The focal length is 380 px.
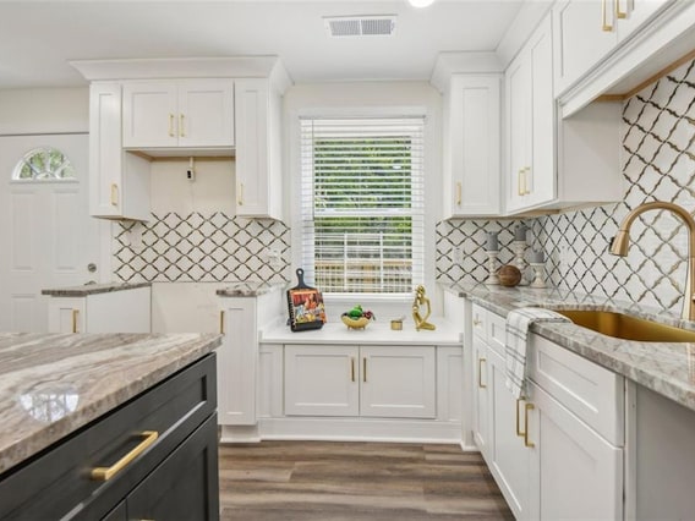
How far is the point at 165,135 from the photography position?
275 centimetres

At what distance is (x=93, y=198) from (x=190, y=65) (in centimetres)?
119

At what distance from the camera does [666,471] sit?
2.70ft

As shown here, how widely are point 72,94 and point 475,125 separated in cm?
323

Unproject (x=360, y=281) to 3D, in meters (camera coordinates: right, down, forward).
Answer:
(0.11, 0.17, 3.05)

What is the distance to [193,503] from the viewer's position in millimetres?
1027

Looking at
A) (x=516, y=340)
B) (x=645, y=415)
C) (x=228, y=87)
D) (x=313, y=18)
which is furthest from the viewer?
(x=228, y=87)

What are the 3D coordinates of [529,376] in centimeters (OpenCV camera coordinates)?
(67, 42, 135)

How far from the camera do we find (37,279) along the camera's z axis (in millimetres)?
3201

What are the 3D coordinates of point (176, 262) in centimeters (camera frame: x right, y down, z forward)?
(-138, 1, 311)

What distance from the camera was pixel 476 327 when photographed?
2.16 metres

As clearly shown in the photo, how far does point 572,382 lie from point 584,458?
0.20m

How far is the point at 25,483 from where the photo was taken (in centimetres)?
54

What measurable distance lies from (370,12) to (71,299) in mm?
2513

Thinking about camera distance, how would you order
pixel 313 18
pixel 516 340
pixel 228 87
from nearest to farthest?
1. pixel 516 340
2. pixel 313 18
3. pixel 228 87

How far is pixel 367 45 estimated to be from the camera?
2.46 meters

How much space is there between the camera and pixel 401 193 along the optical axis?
3.02m

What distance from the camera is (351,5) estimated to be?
6.83 ft

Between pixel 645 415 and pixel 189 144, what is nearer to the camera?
pixel 645 415

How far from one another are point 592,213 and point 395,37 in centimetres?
159

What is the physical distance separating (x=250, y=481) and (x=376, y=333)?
1.13 meters

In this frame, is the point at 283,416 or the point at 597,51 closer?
the point at 597,51
